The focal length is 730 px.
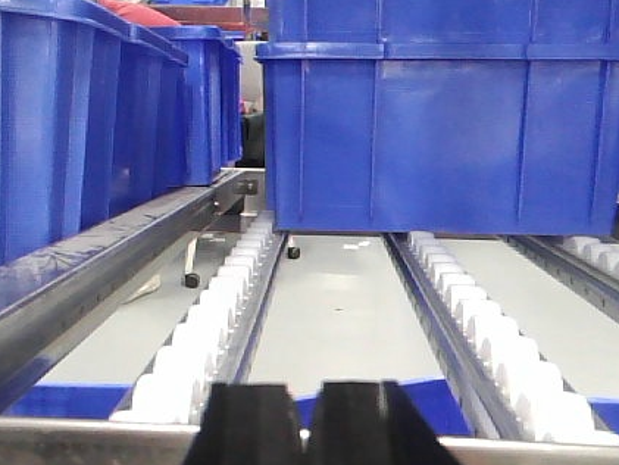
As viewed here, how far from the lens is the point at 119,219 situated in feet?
1.739

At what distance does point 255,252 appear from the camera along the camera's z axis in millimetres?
609

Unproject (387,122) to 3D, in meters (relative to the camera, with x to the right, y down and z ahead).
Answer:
(0.071, -0.100, 0.660)

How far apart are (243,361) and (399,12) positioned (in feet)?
1.228

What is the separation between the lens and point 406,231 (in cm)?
68.4

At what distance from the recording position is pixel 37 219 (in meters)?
0.448

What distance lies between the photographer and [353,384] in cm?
11.1

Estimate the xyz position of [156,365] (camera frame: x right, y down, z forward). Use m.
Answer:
(-0.068, 0.059, 0.322)

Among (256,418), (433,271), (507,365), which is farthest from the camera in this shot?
(433,271)

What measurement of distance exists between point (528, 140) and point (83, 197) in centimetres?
39.2

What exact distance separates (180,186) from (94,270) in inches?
17.67

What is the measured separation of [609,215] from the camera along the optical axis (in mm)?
669

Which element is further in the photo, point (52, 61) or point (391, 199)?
point (391, 199)

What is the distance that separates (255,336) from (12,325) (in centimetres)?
18.3

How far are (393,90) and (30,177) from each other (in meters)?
0.337

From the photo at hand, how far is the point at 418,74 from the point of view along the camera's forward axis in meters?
0.648

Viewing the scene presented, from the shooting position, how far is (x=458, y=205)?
0.673 metres

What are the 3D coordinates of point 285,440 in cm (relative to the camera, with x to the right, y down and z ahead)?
(-0.3, 2.8, 9.7)

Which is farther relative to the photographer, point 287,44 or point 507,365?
point 287,44

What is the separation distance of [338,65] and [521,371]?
39.0cm

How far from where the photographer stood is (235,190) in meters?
1.047

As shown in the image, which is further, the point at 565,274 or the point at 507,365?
the point at 565,274

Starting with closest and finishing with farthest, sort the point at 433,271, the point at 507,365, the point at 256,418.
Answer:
the point at 256,418
the point at 507,365
the point at 433,271
